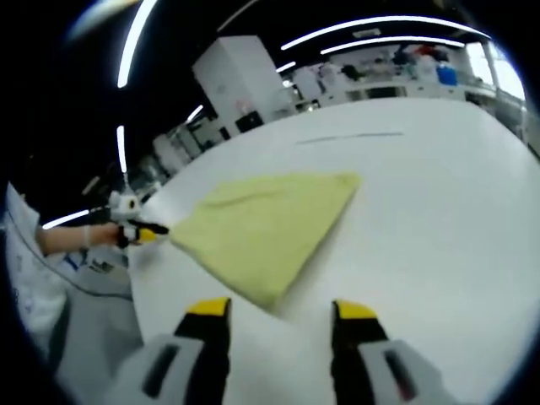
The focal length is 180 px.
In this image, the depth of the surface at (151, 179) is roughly 435 centimeters.
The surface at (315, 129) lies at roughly 55 centimeters from the camera.
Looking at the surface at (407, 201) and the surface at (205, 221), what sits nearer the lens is the surface at (407, 201).
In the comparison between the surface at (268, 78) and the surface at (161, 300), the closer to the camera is the surface at (161, 300).
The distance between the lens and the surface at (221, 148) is 124 centimeters.
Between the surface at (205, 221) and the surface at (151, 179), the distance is 563 centimeters.
